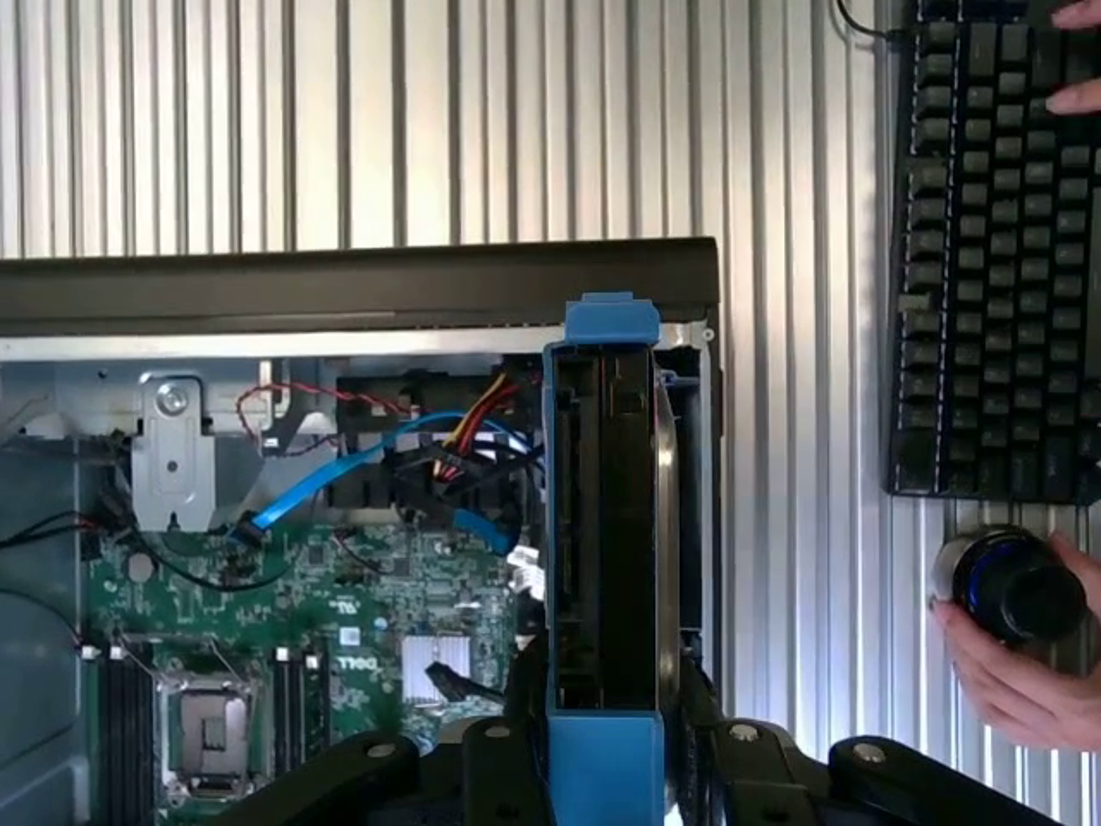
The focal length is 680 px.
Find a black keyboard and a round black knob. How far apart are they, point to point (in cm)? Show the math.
Black keyboard: at (998, 258), depth ~ 40.6 cm
Round black knob: at (1015, 587), depth ~ 38.0 cm
Gap across the image ~ 19.3 cm
Depth gap = 40.6 - 38.0 = 2.6 cm
Straight-line distance = sqrt(gap across the image**2 + depth gap**2) = sqrt(19.3**2 + 2.6**2) = 19.5 cm
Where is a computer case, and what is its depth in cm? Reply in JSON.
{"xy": [346, 284], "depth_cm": 29.7}
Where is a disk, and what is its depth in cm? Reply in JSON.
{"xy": [602, 518], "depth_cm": 11.9}
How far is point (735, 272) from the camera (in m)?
0.451
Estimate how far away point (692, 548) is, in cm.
30.9
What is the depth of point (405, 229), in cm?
47.0
